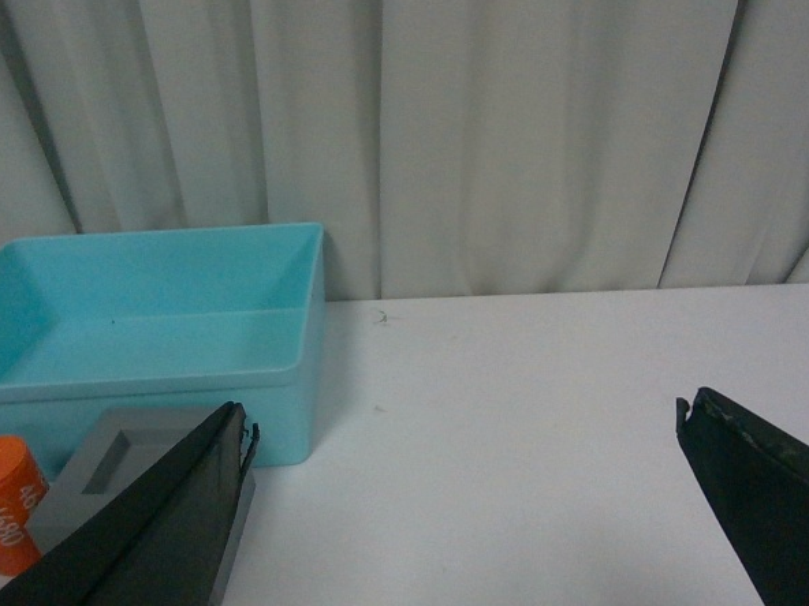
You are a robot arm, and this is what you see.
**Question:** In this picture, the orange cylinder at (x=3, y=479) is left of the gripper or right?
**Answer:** Left.

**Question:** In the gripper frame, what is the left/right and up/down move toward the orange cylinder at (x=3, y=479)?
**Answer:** 24 cm to the left, 19 cm down.

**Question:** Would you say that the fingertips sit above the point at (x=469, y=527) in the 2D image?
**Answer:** Yes.

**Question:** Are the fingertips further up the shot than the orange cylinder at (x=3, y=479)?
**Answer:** Yes.

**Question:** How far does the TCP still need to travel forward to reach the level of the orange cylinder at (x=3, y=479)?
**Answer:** 14 cm.

